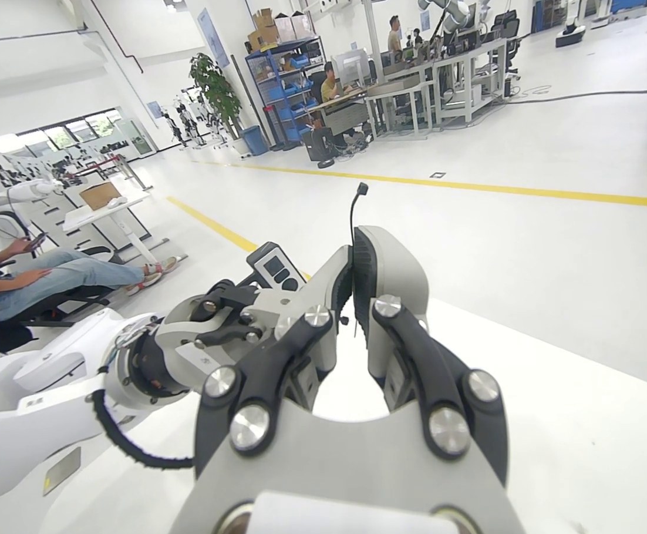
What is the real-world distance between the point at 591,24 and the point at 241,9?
6.27 meters

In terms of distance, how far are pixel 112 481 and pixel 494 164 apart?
281.6cm

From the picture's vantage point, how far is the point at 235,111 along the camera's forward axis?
4.92 m

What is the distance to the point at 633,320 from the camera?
0.92 meters

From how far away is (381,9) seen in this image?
3448 millimetres

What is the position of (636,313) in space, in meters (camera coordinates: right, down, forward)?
(1.247, 0.187, 0.927)

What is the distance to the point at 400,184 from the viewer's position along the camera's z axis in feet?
7.96

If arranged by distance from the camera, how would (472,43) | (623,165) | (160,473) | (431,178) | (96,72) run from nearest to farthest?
(160,473), (623,165), (431,178), (472,43), (96,72)

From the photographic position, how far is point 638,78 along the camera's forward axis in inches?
94.19

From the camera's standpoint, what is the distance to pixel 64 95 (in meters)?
5.61

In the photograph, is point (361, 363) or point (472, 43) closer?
point (361, 363)

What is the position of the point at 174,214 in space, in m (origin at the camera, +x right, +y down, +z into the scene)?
(-2.063, -0.764, 3.865)

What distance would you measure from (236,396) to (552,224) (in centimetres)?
194.7

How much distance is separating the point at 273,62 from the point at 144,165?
4.25 metres

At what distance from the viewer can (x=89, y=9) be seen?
17.107 feet

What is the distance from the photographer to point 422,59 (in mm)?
3072

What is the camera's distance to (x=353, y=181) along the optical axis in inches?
111.75

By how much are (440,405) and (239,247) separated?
8.337ft

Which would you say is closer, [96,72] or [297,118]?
[297,118]

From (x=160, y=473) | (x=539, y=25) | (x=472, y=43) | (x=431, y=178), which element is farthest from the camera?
(x=539, y=25)

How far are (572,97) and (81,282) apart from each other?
5222mm

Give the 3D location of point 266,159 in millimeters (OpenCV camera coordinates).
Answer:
(-1041, -2040, 4863)

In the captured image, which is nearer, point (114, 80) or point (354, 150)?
point (354, 150)
